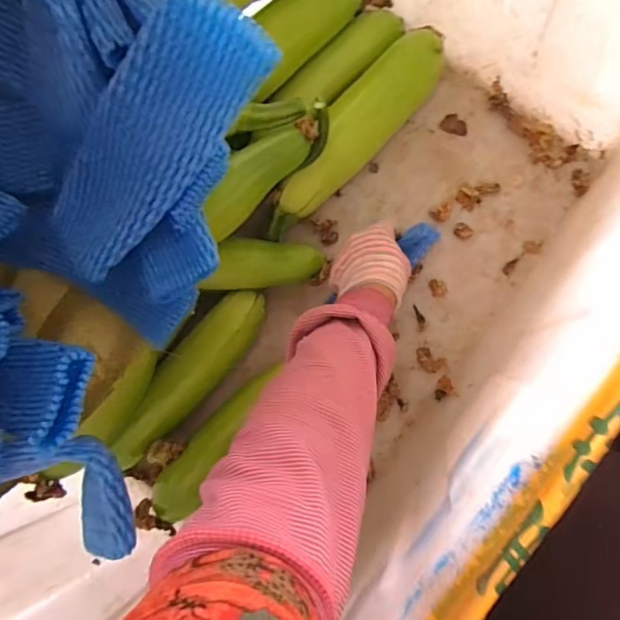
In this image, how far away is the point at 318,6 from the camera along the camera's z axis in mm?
540

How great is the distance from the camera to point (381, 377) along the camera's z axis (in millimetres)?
384

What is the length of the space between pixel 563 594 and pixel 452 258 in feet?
1.16

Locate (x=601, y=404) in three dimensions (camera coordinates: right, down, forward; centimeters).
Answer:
(12.0, 3.9, 17.9)

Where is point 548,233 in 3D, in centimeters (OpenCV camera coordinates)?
(27.4, -8.6, 51.9)

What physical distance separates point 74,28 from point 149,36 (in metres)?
0.04

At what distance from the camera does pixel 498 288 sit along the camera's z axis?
53.0 centimetres

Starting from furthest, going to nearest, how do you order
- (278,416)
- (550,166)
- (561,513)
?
(550,166) > (278,416) > (561,513)

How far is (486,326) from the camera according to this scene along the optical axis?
532 mm

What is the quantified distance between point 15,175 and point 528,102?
0.48m

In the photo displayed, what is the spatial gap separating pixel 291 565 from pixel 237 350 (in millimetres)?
382

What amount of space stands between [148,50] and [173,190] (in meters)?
0.07

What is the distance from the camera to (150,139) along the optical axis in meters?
0.29

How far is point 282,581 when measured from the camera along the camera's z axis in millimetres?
199

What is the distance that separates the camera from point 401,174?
22.55 inches

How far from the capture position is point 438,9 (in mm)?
513

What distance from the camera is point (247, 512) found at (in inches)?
8.71

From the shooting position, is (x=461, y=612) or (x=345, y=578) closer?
(x=461, y=612)

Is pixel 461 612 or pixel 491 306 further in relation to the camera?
pixel 491 306

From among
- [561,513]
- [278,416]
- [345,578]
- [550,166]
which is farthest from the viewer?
[550,166]

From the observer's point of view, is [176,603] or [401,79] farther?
[401,79]

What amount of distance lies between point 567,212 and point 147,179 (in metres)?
0.43

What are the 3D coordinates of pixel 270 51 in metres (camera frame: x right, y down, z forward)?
(-0.015, -0.130, 0.268)
